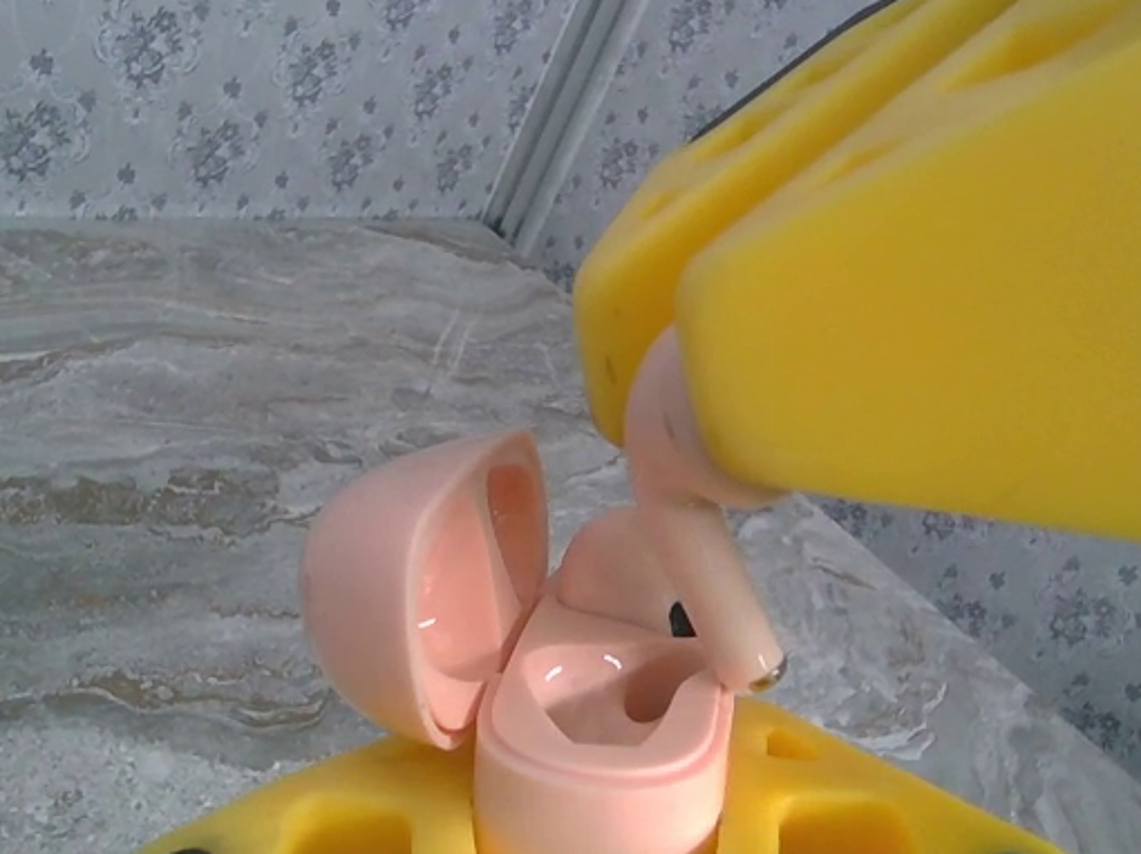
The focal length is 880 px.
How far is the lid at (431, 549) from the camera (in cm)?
7.6
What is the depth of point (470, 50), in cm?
69.7
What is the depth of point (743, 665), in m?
0.073
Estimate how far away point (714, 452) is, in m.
0.061
